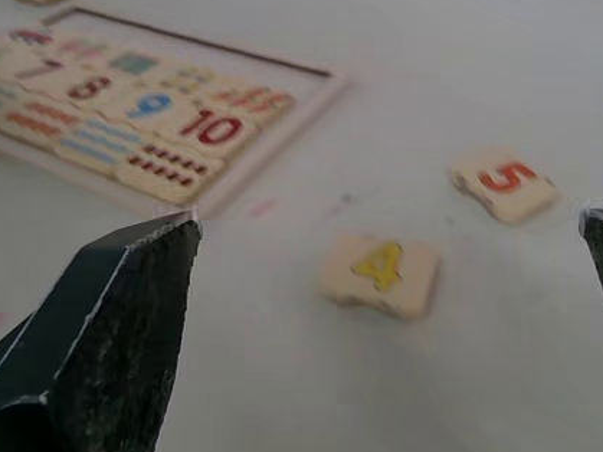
Distance of the wooden tile at (x=386, y=275) from the lens?
Around 0.177 m.
teleop here, will the wooden tile at (x=386, y=275) fit between the pads at 0.02 m open?
No.
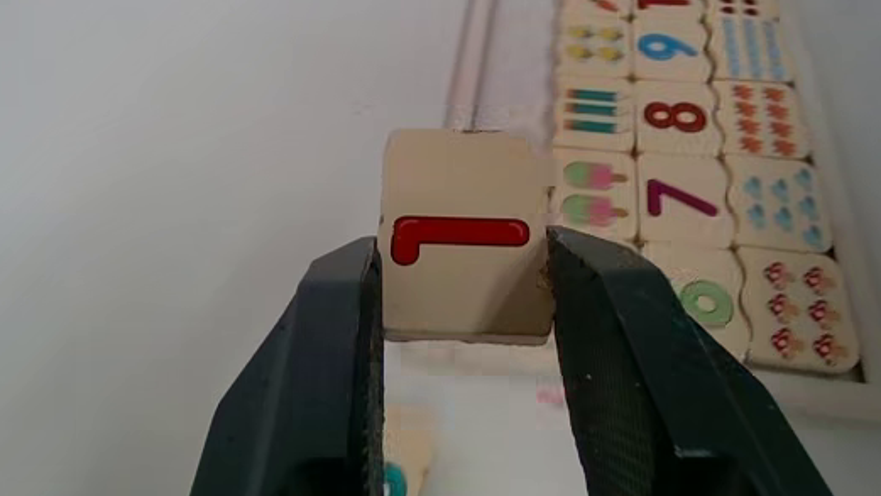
Distance of the wooden tile at (x=680, y=187) from the lens?
Around 0.212 m.
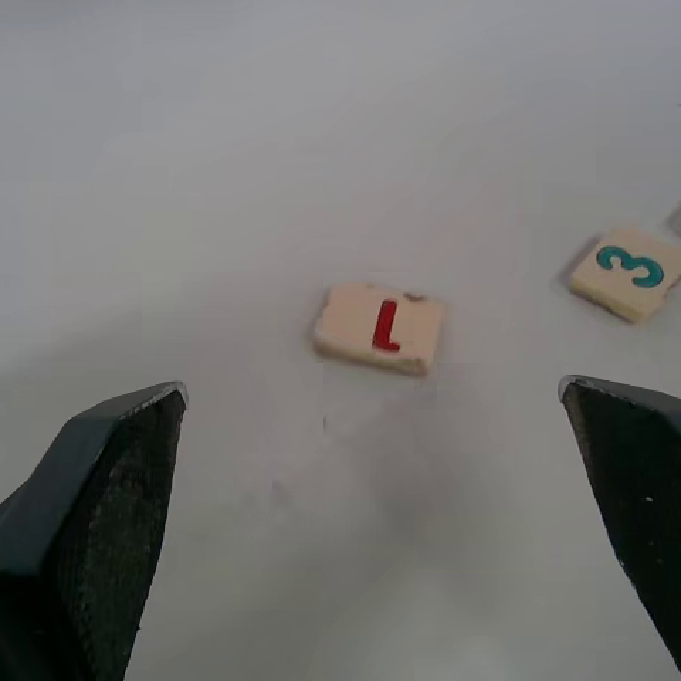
Distance of the wooden tile at (x=372, y=325) from the lens?
Around 0.167 m.
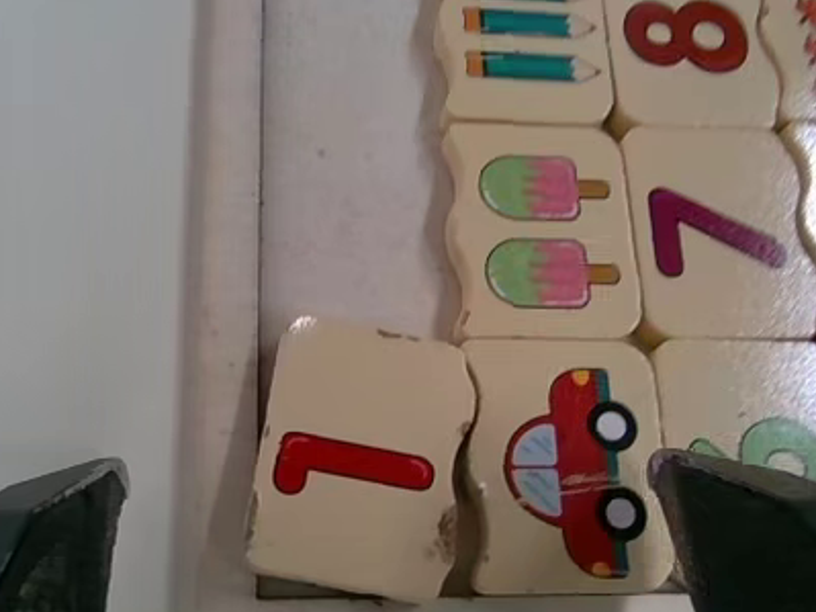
Distance of the rectangular light-wood puzzle board at (x=350, y=172) from the lens?
Around 0.122 m.
